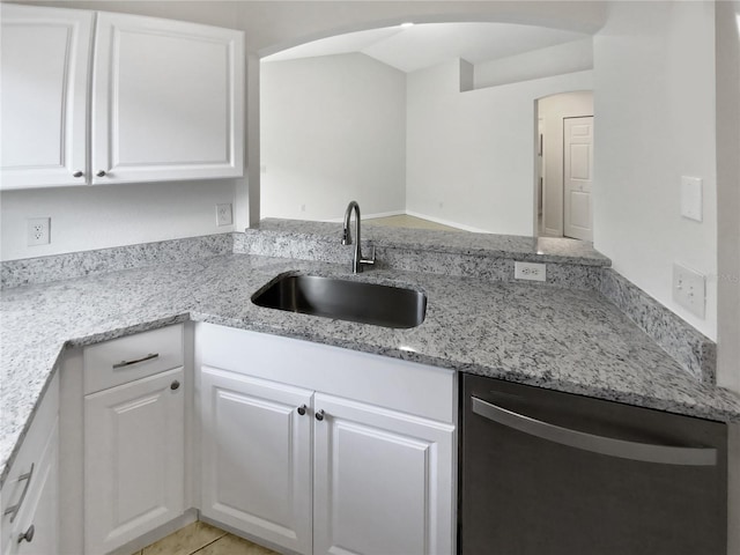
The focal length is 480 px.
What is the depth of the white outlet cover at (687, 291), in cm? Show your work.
Edge pixels: (675, 263), (703, 319)
True span: about 14.8 cm
Apparent span = sqrt((703 - 675)^2 + (319 - 263)^2) = 63 px
Distance = focal length * true span / apparent span = 480 * 14.8 / 63 = 112.8 cm
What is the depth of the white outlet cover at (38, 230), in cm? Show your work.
Edge pixels: (38, 217), (38, 246)
True span: about 11.0 cm
Apparent span = 246 - 217 = 29 px
Distance = focal length * true span / apparent span = 480 * 11.0 / 29 = 182.1 cm
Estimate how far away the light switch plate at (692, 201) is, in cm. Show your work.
Edge pixels: (691, 176), (691, 220)
True span: about 10.1 cm
Apparent span = 220 - 176 = 44 px
Distance = focal length * true span / apparent span = 480 * 10.1 / 44 = 110.2 cm
